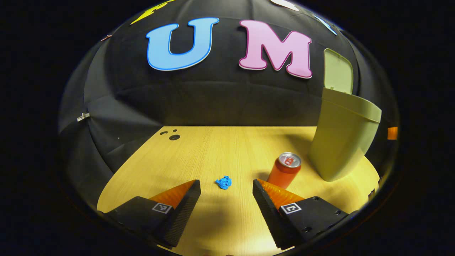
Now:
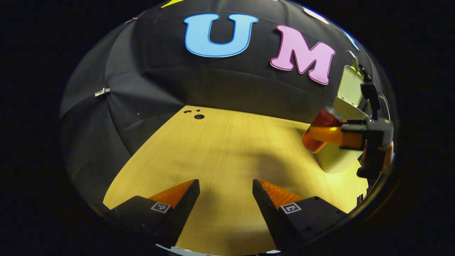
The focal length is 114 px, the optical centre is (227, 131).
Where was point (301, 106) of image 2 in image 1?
[286, 108]
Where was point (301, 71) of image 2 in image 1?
[277, 67]
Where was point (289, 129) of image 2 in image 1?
[277, 137]
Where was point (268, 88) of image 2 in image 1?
[244, 93]
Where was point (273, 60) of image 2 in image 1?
[241, 61]
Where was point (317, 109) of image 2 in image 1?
[306, 109]
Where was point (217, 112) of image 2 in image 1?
[194, 130]
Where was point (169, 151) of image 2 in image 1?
[140, 177]
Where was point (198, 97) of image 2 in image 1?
[172, 116]
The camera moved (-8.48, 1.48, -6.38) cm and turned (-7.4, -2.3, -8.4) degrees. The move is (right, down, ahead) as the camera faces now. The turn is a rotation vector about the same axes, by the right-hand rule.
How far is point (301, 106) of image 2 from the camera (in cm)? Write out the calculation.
Match in image 1: (286, 108)
Lens distortion: too large to triangulate
Estimated depth ≈ 54.7 cm
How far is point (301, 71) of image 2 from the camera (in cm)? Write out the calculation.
Match in image 1: (277, 67)
Lens distortion: too large to triangulate
Estimated depth ≈ 39.5 cm
